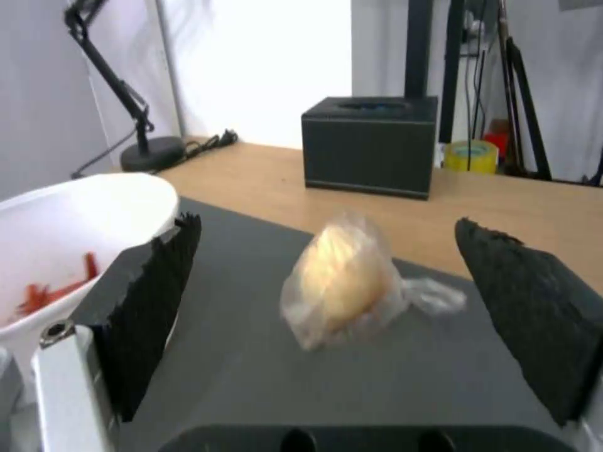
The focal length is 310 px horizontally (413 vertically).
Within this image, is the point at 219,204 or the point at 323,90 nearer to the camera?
the point at 219,204

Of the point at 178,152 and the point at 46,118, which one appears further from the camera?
the point at 46,118

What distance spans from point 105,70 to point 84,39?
0.070 m

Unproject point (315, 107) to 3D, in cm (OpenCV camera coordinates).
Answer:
(2.3, -15.2, 52.2)

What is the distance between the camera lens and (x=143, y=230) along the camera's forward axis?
32.4 cm

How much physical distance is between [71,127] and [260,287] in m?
0.995

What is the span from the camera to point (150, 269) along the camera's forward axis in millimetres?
87

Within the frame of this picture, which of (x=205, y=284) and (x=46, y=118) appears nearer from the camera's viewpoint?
(x=205, y=284)

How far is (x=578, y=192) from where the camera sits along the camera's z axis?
434mm

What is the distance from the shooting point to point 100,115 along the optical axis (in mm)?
1059

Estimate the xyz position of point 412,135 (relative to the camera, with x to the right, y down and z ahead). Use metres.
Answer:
(0.157, -0.096, 0.433)

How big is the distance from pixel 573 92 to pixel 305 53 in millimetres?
2471

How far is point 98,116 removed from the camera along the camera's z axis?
3.467 feet

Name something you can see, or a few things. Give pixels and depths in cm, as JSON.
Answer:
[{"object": "ball", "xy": [342, 285], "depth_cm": 26.5}]

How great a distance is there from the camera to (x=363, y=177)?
48.4 centimetres

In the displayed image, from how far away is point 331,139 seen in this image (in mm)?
484

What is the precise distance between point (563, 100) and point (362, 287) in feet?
9.029

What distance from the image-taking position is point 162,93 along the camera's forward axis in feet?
2.814
